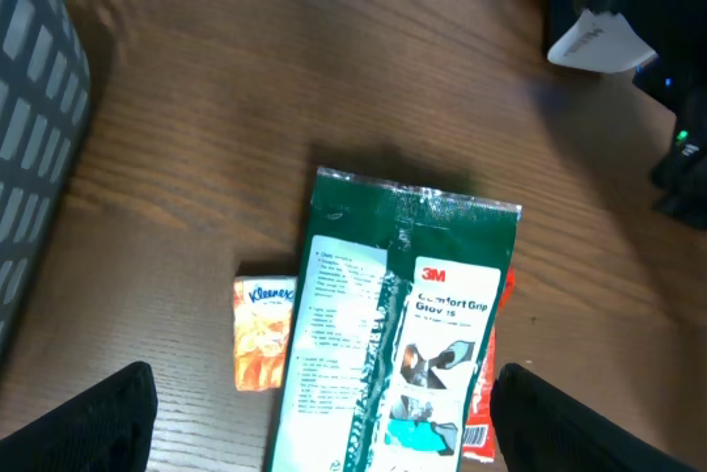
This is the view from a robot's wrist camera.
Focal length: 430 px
Query: Left or right: where is the packet at pixel (411,244) relative to the jaws? Answer in JSON.
Result: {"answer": "right"}
Query: Looking at this photo, what's the depth of the packet at pixel (411,244) (millimeters)? A rough figure will do. Answer in JSON.
Result: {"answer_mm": 282}
